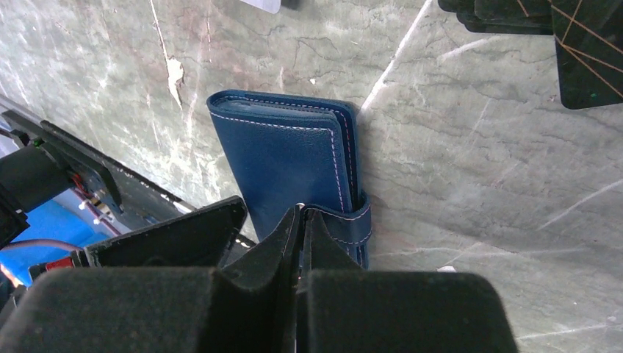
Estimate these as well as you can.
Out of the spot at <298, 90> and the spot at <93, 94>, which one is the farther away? the spot at <93, 94>
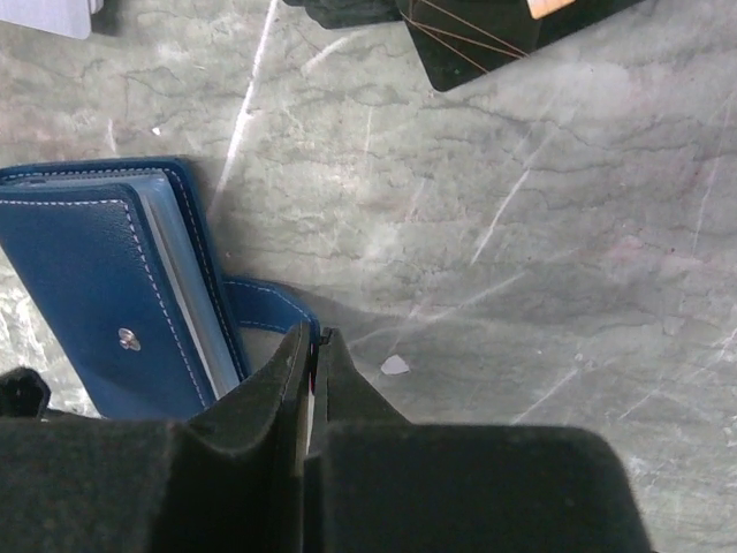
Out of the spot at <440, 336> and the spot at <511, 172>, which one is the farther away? the spot at <440, 336>
